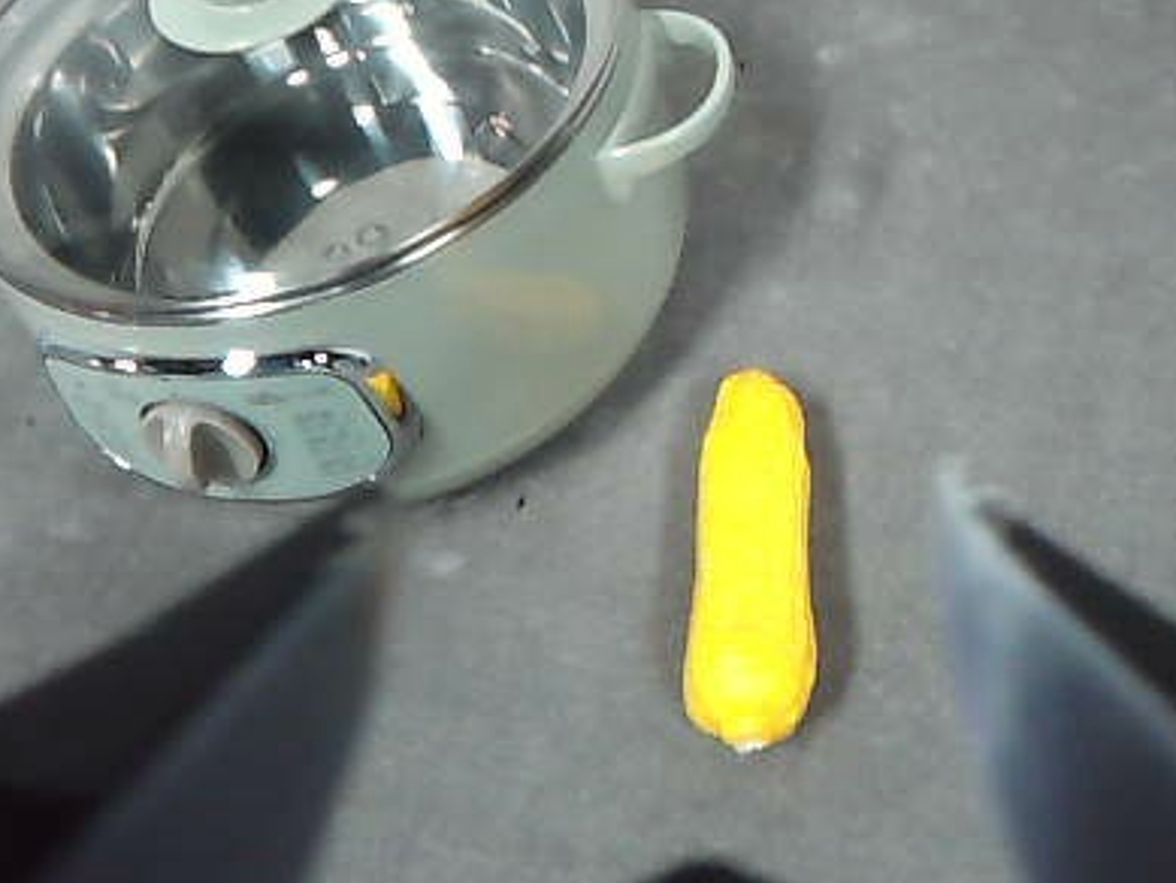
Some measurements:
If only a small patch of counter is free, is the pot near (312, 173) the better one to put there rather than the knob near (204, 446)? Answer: No
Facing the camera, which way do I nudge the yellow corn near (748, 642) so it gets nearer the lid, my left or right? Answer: Right
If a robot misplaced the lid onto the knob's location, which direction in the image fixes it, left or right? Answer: Right
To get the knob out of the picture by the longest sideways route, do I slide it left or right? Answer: Right
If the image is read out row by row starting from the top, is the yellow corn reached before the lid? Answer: No
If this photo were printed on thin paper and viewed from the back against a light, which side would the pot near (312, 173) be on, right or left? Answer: Right
